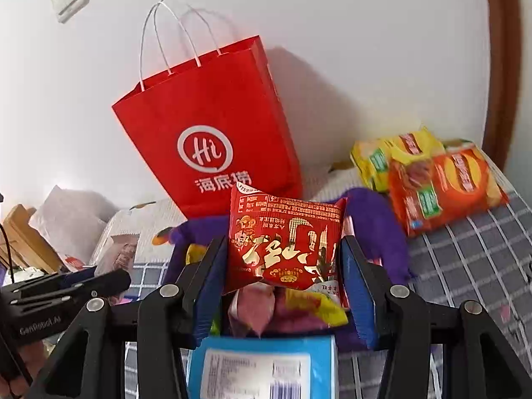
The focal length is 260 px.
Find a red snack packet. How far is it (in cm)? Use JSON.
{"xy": [283, 242], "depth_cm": 10.5}
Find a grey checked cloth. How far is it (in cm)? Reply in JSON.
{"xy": [495, 257], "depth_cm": 25.5}
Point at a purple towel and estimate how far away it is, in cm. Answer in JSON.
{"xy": [381, 237], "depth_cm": 31.5}
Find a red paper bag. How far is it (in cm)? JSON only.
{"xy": [206, 123], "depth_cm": 33.3}
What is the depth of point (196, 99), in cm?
31.2
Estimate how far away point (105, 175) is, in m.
0.531
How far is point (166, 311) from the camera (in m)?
0.064
